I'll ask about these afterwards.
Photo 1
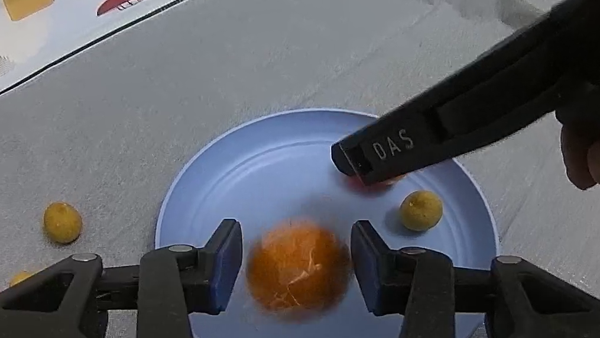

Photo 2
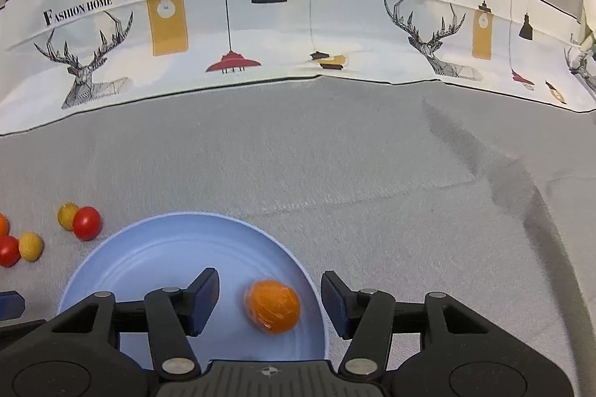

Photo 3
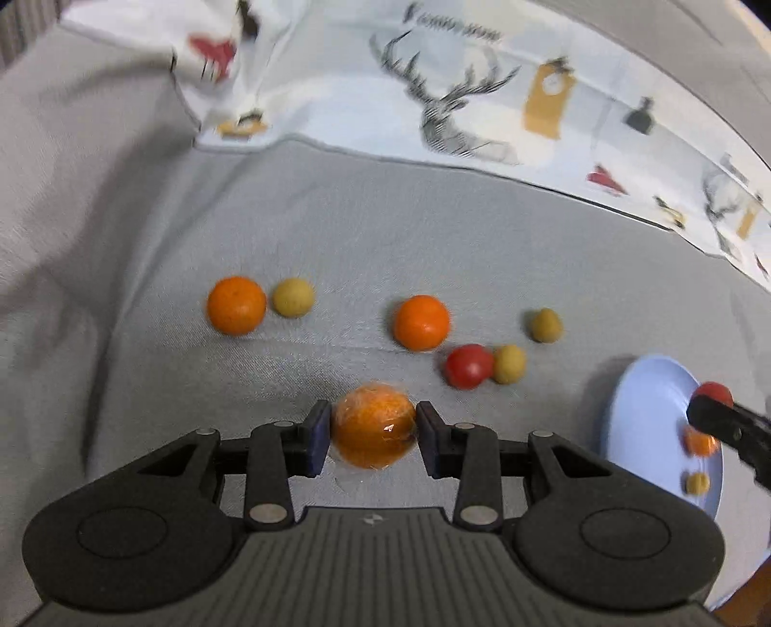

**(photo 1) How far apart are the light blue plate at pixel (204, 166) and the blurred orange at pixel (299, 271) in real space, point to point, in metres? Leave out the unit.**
0.166

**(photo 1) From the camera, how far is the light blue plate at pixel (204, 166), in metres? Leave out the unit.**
0.285

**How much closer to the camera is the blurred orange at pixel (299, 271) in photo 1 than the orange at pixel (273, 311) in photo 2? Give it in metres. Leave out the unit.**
0.063

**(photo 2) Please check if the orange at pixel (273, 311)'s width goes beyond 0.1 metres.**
no

